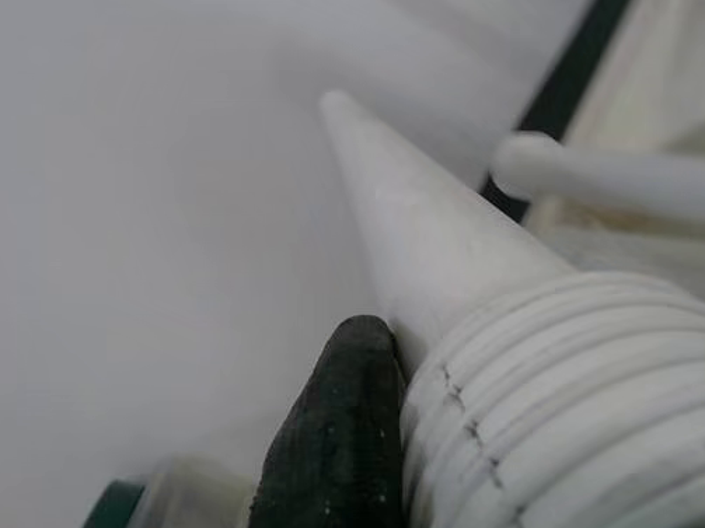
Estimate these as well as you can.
> is the camera less than 4.1 cm away from the spot at (565, 497)
Answer yes or no.
no
> How much is the distance from the spot at (565, 497) to the spot at (693, 418)? Report lengths in cm. Round it.
2 cm
> Out of the spot at (701, 441) and the spot at (387, 350), which one is the farther away?
the spot at (387, 350)
